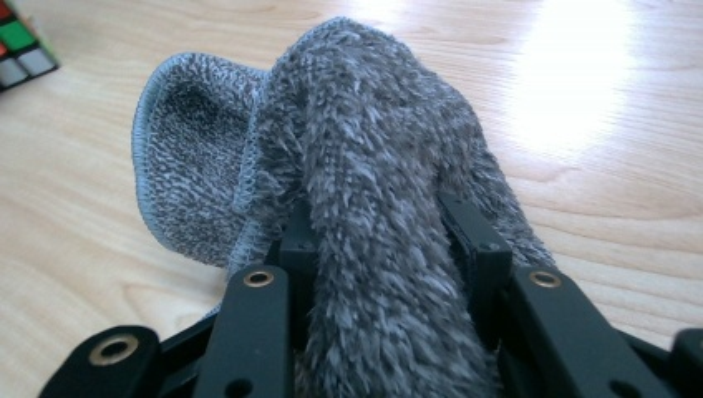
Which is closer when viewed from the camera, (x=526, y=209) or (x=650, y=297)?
(x=650, y=297)

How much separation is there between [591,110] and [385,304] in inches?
7.02

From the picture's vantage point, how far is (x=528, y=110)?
188mm

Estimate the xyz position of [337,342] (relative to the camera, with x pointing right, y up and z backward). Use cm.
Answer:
(-0.2, -2.6, -6.4)

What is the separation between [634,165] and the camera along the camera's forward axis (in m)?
0.160

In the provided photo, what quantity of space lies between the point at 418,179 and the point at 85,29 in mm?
354

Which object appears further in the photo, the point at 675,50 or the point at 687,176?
the point at 675,50

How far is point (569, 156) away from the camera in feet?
0.548

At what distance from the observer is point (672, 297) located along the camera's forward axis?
12.5 centimetres

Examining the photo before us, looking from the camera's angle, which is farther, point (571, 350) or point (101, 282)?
point (101, 282)

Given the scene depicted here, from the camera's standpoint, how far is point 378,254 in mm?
68

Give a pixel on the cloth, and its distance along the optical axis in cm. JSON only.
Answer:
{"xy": [373, 206], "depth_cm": 7.3}

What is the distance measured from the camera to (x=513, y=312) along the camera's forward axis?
0.217 ft

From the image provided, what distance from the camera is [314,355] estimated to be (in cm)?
6.7

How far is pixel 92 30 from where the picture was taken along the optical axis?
0.299 metres

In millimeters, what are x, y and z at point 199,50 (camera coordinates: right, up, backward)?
(-109, 107, -260)

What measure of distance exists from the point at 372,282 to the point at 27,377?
15.0 cm

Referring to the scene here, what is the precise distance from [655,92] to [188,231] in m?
0.232
